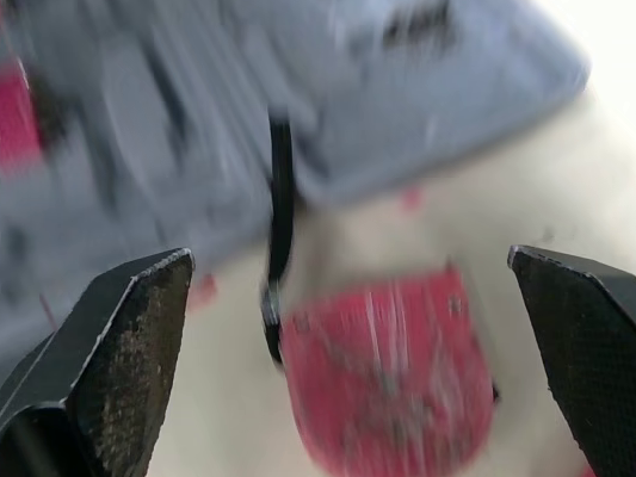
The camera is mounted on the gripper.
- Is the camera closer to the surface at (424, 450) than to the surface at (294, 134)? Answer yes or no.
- yes
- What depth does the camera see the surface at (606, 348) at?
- 7.0 cm
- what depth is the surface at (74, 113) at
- 18.0 cm
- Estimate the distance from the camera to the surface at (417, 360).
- 13.2 cm
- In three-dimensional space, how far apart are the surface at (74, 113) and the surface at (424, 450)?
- 17.3 cm
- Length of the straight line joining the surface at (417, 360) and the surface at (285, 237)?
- 5.3 cm
